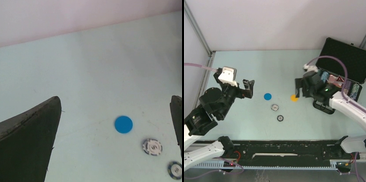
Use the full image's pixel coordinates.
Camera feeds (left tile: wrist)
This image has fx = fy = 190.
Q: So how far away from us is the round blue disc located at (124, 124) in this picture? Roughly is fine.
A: 52 cm.
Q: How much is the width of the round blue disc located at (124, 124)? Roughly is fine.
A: 5 cm.
